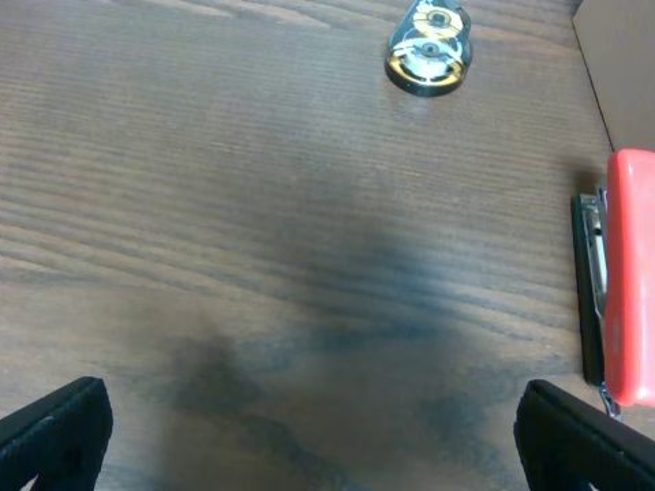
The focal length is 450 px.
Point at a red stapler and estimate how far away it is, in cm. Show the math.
Pixel: (627, 233)
Edge pixels: (621, 151), (640, 404)
Apparent size = sqrt((640 - 621)^2 + (404 - 151)^2) = 254 px
Actual size ≈ 9.8 cm
Depth = focal length * actual size / apparent size = 450 * 9.8 / 254 = 17.4 cm
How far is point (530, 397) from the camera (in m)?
0.090
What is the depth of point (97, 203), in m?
0.208
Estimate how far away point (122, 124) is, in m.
0.231
